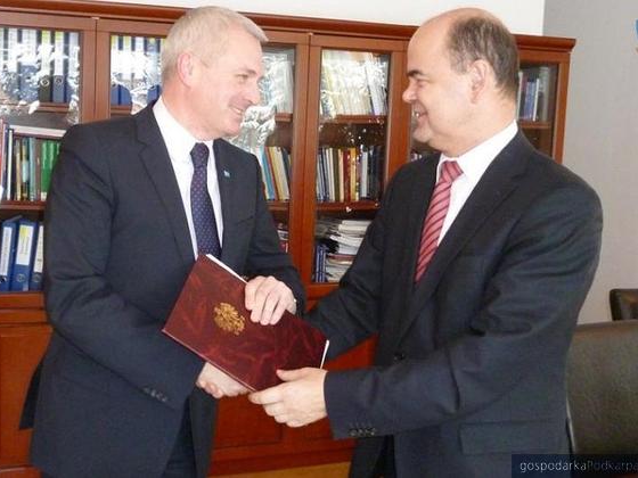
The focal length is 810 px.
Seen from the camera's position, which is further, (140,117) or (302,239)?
(302,239)

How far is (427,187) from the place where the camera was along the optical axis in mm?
1856

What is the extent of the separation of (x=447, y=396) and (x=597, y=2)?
13.0 ft

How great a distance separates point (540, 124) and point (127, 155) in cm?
258

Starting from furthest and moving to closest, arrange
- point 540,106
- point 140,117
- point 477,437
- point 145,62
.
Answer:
point 540,106 > point 145,62 > point 140,117 > point 477,437

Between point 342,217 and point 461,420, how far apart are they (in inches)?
84.1

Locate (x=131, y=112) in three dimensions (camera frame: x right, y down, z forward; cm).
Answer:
(-76, -51, 327)

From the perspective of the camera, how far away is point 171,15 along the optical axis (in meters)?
3.15

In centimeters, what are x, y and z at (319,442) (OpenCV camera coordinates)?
(0, 91, 362)

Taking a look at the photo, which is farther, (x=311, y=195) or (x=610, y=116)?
(x=610, y=116)

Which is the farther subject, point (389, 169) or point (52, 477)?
point (389, 169)

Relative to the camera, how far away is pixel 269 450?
3.54m

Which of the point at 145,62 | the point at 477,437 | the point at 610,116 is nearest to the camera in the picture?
the point at 477,437

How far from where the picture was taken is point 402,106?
3574mm

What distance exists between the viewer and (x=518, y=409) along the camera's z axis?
5.23ft

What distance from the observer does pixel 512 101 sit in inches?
68.0

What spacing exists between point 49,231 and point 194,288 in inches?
14.8

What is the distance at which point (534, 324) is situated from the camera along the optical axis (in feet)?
5.04

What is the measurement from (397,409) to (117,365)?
23.7 inches

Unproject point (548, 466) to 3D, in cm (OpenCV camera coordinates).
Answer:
(46, 46, 163)

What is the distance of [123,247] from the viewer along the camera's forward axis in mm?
1786

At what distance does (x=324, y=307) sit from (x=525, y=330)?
68 centimetres

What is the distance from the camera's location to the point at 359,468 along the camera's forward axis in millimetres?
1811
